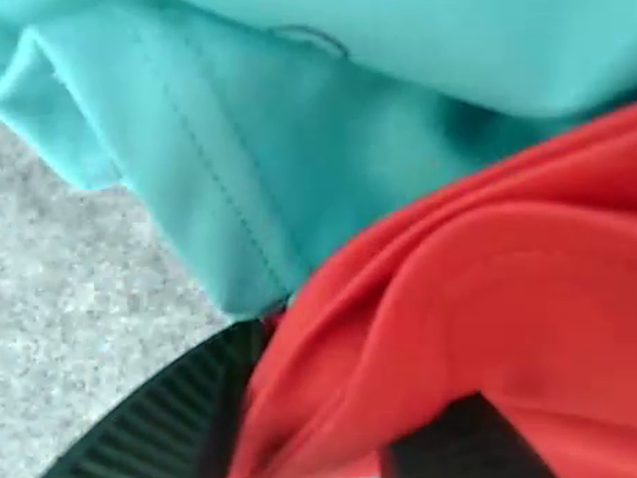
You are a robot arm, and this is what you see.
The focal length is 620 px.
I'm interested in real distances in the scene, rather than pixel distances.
the spot at column 176, row 292 distance from the spot at column 118, row 198: 0.024m
range to the spot at column 337, row 228: 0.115m
camera-to-spot at column 116, row 192 distance: 0.120m
direct distance the spot at column 13, row 365–the spot at column 116, row 192: 0.050m
